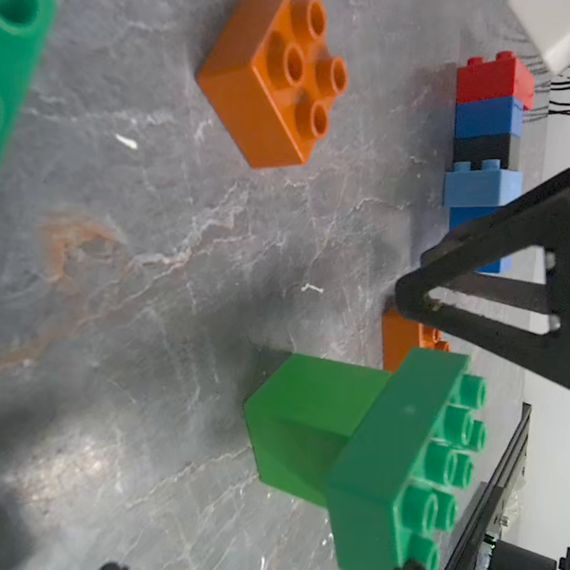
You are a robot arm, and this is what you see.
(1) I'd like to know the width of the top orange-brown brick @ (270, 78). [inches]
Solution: 1.4 inches or so.
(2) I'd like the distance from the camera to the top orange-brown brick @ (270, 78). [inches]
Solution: Approximately 4.6 inches.
